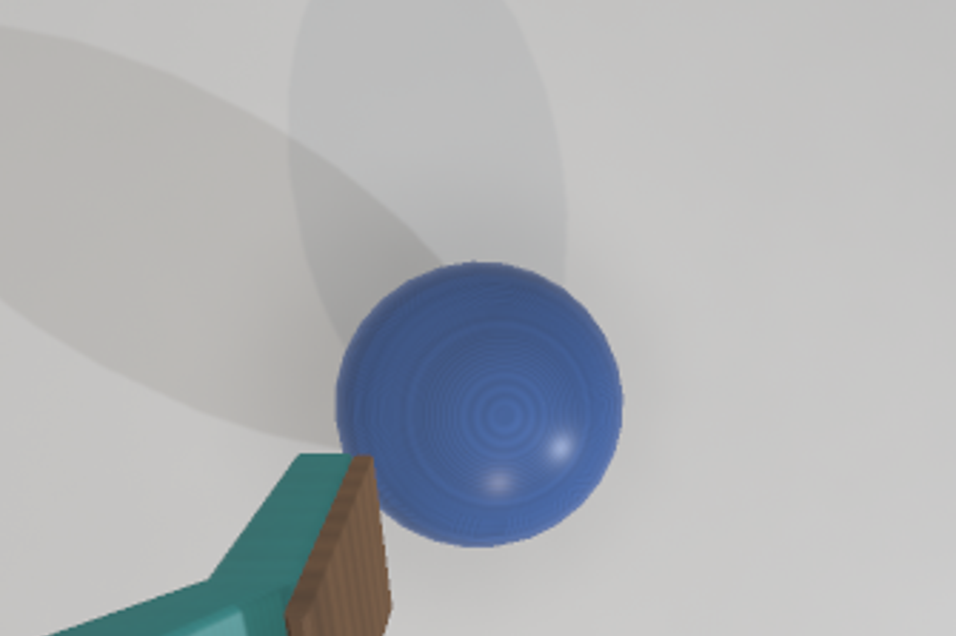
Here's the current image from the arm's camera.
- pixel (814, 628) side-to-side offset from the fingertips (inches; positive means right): 2
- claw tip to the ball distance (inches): 5
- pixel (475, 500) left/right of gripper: left
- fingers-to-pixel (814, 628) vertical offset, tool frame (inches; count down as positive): 6
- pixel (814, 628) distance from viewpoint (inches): 13
